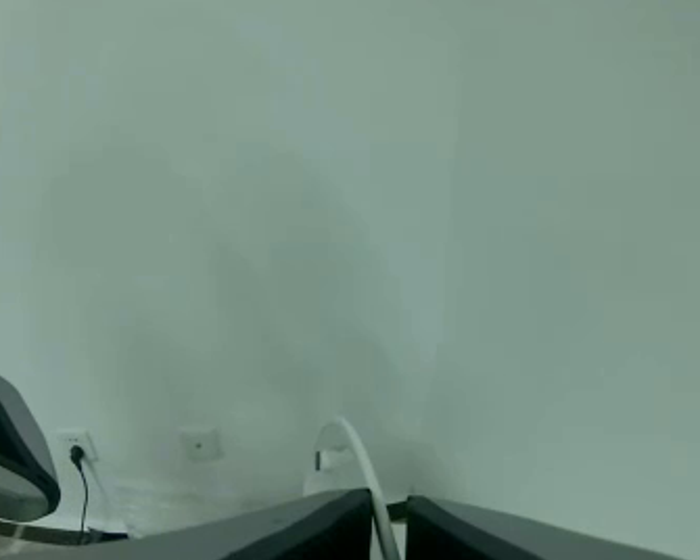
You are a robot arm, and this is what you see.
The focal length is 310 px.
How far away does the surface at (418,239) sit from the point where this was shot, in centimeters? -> 64.3
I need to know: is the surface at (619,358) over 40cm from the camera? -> no
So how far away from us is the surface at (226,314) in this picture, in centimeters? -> 61.2
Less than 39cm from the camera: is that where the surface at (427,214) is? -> no
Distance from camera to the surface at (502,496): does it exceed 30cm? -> yes
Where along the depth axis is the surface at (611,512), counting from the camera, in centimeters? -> 19.8
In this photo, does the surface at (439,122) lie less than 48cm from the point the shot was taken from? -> no
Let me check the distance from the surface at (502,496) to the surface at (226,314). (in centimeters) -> 59.7
